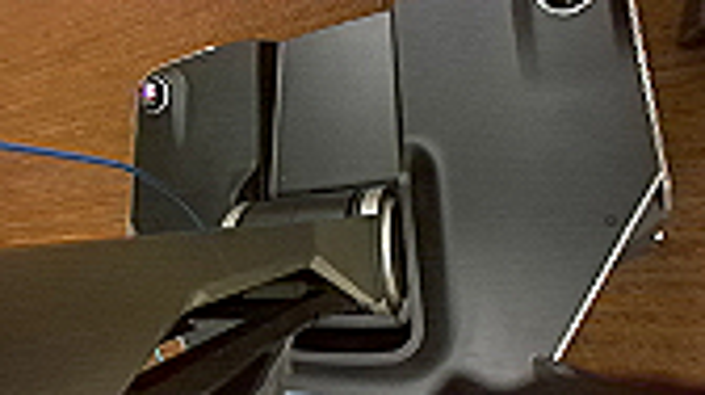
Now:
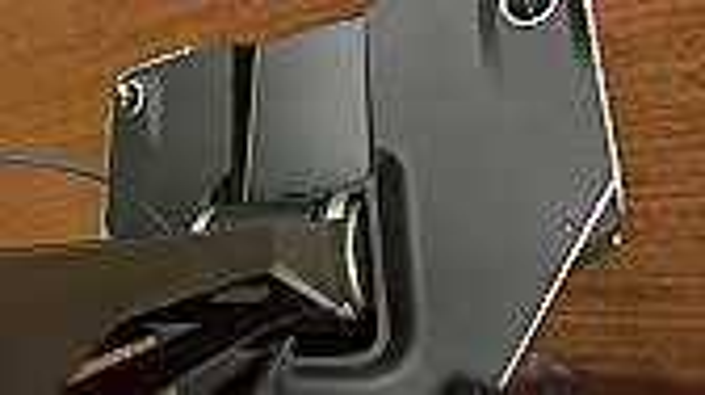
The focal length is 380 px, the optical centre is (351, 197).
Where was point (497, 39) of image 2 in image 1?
[532, 28]
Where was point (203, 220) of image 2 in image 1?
[232, 217]
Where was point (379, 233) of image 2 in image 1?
[413, 229]
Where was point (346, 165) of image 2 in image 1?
[375, 162]
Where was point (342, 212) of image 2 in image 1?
[375, 208]
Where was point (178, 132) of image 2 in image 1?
[204, 129]
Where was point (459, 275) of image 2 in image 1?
[495, 272]
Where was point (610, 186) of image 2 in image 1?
[656, 180]
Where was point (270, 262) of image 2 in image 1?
[311, 258]
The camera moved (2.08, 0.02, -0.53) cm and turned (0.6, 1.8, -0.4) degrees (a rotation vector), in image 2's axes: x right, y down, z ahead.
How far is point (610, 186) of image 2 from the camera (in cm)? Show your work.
In image 1: (656, 180)
Lens distortion: small
With the camera's turn undone = (656, 180) rotated by (-0.6, -1.8, 0.4) degrees = (637, 186)
Shift in x = 637 - 610 = 27 px
Pixels from centre = 637 - 351 = 286 px
Depth = (focal length * move right - pixels from centre * move ahead) / shift = (380 * 2.08 - 286 * (-0.53)) / 27 = (790.4 - (-151.58)) / 27 = 941.98 / 27 = 34.9 cm
